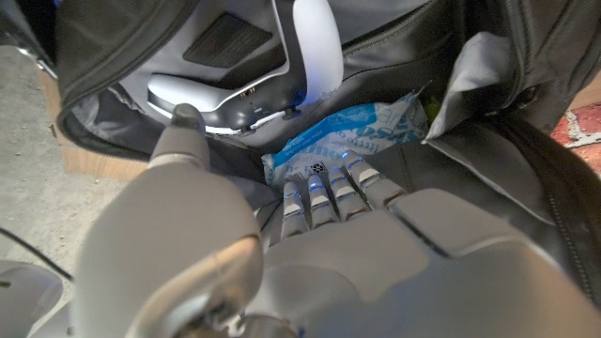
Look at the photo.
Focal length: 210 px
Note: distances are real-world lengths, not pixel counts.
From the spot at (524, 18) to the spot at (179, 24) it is 156 mm.
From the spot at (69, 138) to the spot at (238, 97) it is 131 mm.
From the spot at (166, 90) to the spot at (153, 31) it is 68 mm.
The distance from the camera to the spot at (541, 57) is 101 mm.
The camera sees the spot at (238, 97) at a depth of 177 mm.
